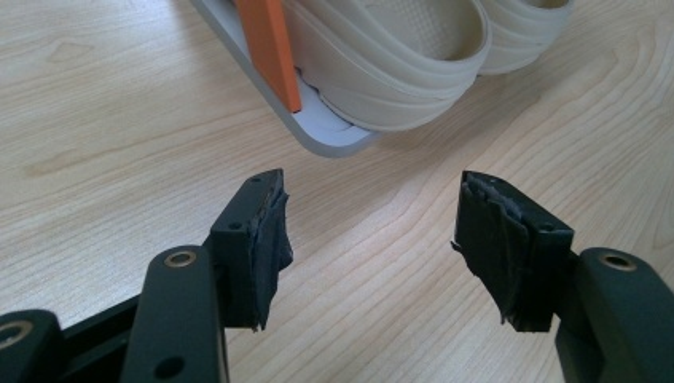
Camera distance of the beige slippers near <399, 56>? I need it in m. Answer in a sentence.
The camera is 0.152 meters from the beige slippers near <399, 56>.

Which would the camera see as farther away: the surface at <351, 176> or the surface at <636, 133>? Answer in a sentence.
The farther one is the surface at <636, 133>.

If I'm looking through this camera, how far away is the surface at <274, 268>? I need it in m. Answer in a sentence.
I'd say 0.088 meters.

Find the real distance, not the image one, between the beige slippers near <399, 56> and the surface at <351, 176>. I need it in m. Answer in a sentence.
It's about 0.067 meters.

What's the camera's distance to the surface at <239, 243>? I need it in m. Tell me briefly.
Estimated at 0.070 meters.

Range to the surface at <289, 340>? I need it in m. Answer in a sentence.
It's 0.149 meters away.

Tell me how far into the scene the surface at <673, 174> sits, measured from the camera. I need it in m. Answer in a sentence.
The camera is 0.272 meters from the surface at <673, 174>.

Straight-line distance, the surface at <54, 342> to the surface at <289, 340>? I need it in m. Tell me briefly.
Just about 0.107 meters.

